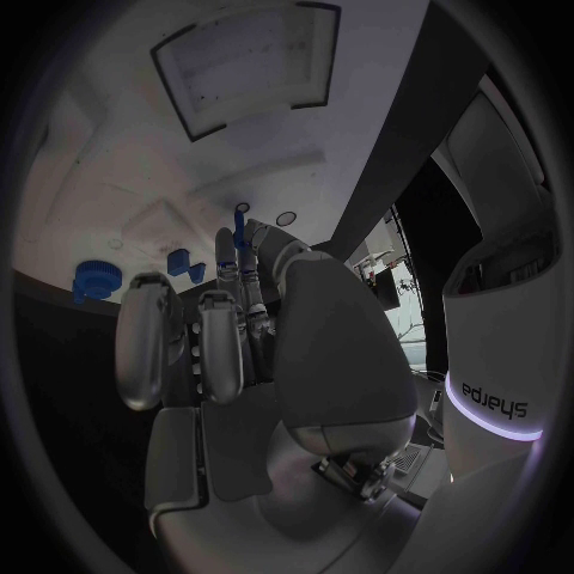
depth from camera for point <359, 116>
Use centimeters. 8 cm or so.
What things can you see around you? I can see a robotic hand, some blue pieces including a round one with a ridged edge, a pale work surface with a dark-cornered rectangular outline, and a white robot part with a glowing purple ring.
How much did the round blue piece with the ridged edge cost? I can't tell what it cost from the photo.
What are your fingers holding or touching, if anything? My fingertips are holding a small blue piece.
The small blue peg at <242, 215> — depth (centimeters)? Somewhere near 13 cm.
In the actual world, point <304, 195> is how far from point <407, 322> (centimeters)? About 419 cm, straight-line.
